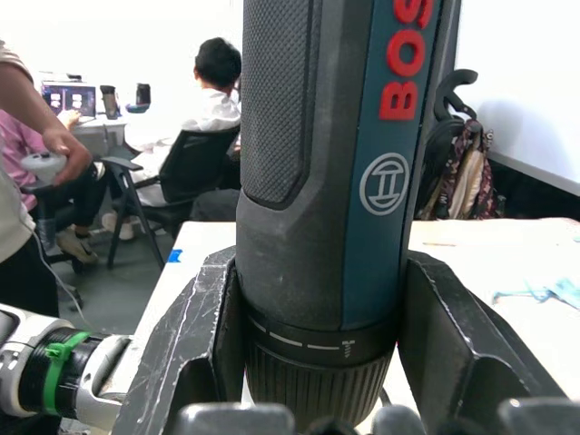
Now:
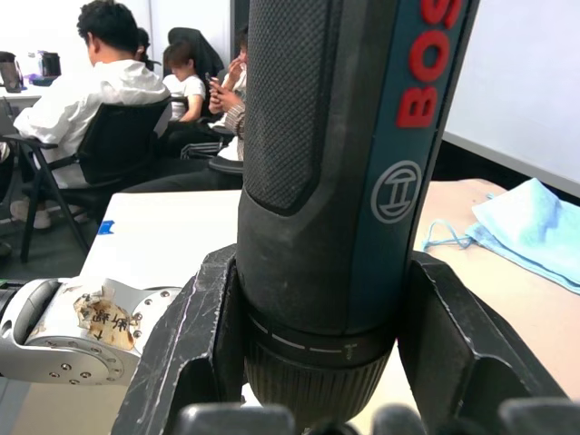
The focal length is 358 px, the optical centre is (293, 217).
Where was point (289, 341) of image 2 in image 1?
on the gripper
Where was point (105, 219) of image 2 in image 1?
[175, 247]
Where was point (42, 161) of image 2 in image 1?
[129, 181]
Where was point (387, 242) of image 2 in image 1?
on the gripper
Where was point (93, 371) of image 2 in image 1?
hidden
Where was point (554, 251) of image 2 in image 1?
out of view
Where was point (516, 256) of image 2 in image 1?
out of view
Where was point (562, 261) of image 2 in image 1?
out of view
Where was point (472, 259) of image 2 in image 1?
[550, 316]
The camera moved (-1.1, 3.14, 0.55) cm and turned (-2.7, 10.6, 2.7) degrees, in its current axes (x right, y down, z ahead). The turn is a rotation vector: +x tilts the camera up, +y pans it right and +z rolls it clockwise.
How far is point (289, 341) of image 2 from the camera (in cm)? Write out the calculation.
Match in image 1: it moves with the camera, so can't triangulate
Depth by eye ~ 7.1 cm
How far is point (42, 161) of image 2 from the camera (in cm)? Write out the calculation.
Match in image 1: (129, 181)
Lens distortion: small
With the camera's turn undone = (129, 181) rotated by (2.7, -10.6, -2.7) degrees = (37, 169)
Parallax in y = 169 - 161 = 8 px, too small to triangulate
Depth by eye ~ 127.6 cm
